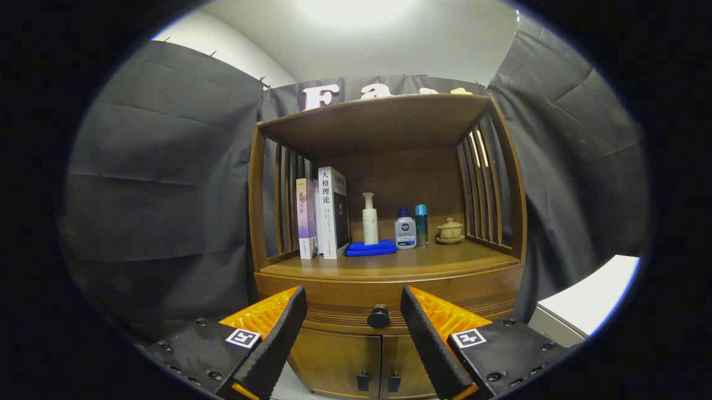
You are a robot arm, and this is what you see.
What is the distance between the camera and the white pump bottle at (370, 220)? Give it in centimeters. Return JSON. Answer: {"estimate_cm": 43.8}
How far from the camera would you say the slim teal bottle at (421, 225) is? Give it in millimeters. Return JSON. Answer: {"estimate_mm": 446}
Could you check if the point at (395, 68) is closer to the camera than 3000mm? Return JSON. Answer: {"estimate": true}
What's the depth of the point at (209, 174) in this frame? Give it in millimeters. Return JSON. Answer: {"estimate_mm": 704}
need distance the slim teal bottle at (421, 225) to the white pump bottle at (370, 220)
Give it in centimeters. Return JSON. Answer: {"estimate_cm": 12.3}
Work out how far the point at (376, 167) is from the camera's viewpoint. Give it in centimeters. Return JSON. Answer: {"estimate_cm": 55.6}
